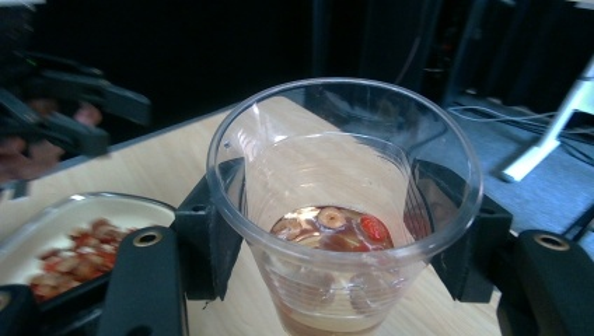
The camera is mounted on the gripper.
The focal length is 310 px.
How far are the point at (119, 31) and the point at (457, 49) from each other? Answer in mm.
around 1371 millimeters
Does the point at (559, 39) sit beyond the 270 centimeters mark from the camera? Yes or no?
no
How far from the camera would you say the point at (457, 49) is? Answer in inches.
around 53 inches
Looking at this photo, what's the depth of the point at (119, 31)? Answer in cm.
around 107 centimeters
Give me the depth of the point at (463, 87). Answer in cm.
around 187 centimeters
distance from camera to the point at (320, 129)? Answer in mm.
around 134 millimeters
